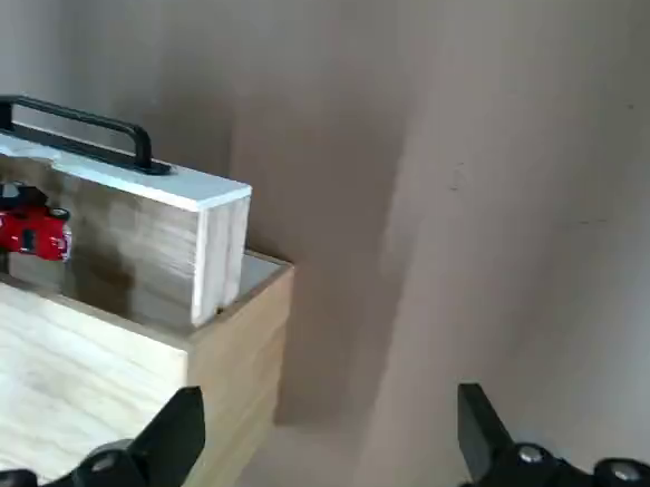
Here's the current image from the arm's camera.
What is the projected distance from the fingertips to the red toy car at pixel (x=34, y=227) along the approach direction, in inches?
10.3in ahead.
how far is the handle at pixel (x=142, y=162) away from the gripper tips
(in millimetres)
Roughly 298mm.
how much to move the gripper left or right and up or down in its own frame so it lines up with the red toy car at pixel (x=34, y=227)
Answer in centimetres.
It's 30.6cm left and 3.2cm up in the gripper's frame.
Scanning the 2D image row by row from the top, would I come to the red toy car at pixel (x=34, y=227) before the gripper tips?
Yes.
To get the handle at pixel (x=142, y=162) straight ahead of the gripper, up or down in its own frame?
For pointing at the handle at pixel (x=142, y=162), the required vertical shift in the end effector's frame is up.
